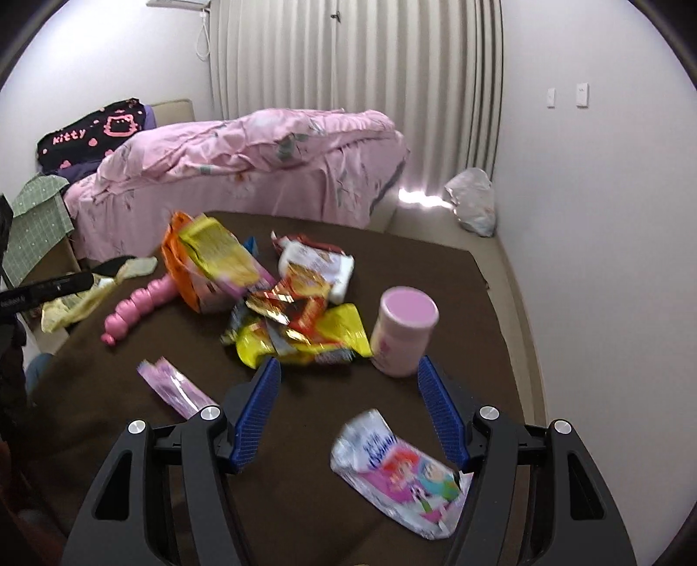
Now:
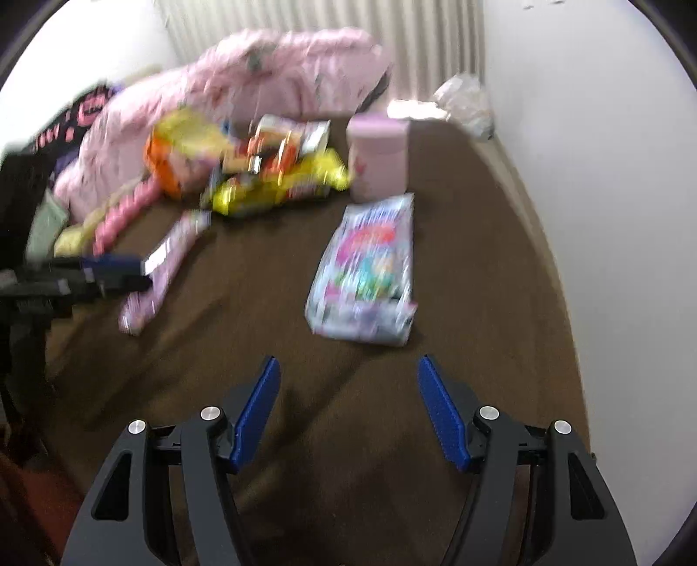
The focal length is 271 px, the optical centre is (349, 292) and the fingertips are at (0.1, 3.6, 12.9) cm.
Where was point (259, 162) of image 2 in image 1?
[287, 318]
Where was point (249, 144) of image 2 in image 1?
[276, 286]
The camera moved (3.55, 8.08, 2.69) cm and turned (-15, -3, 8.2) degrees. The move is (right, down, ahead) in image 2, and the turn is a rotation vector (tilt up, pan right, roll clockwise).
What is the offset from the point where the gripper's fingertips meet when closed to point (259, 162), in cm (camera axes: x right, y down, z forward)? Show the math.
Match in image 1: (287, 318)
Lens distortion: too large to triangulate
Estimated depth ≈ 21.4 cm
Right of the camera ≈ -8.1 cm
Down from the camera ≈ -11.8 cm
Offset = (right, down, depth) - fingertips = (-8.1, -11.8, 21.4) - (0.1, 3.6, 12.9) = (-8.2, -15.4, 8.5) cm
Between the fingers? no
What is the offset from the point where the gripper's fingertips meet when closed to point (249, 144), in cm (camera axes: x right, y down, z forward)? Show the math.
Match in image 1: (276, 286)
Lens distortion: too large to triangulate
Estimated depth ≈ 22.2 cm
Right of the camera ≈ -9.7 cm
Down from the camera ≈ -14.5 cm
Offset = (right, down, depth) - fingertips = (-9.7, -14.5, 22.2) - (0.1, 3.6, 12.9) = (-9.8, -18.1, 9.3) cm
Between the fingers? no
